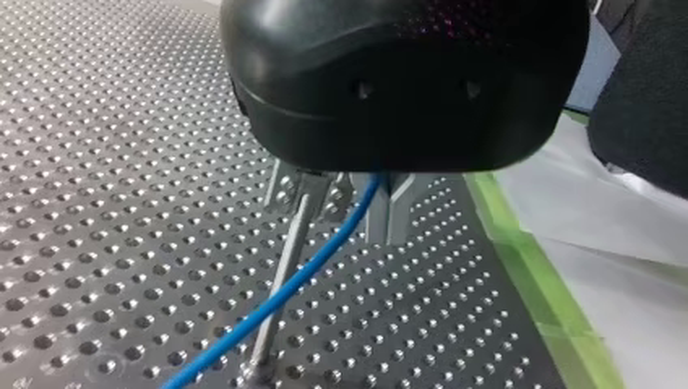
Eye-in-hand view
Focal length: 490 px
Let me know the depth of the upright post at (291, 253). Tell me briefly.
The depth is 20.8 cm.
From the camera's point of view, is the surface at (468, 265) or the surface at (127, 268) farther away? Tell me briefly.
The surface at (468, 265), I'd say.
Can you estimate how far the upright post at (291, 253) is from the surface at (2, 175)? Tell me briefly.
About 22.6 cm.
Determine the distance from the surface at (500, 216) to the surface at (524, 266). Tell me briefly.
~7.2 cm
